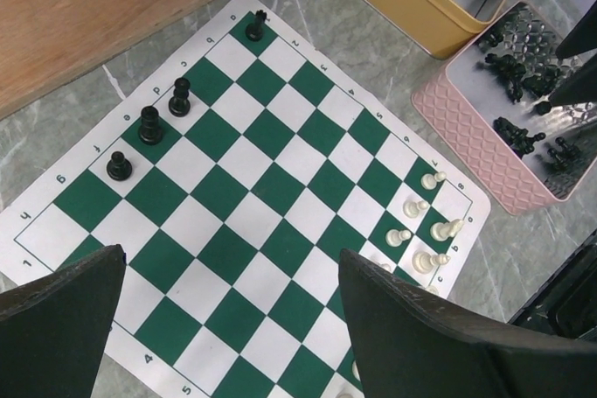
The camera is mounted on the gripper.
> If this picture were projected onto a screen, which side would the black pawn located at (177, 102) be on for the audience in front: left or right? Return JSON.
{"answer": "left"}
> In an image editor, if I drag the gripper horizontally until it overlaps the black pawn, which direction, left or right, do I drag? Return JSON.
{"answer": "left"}
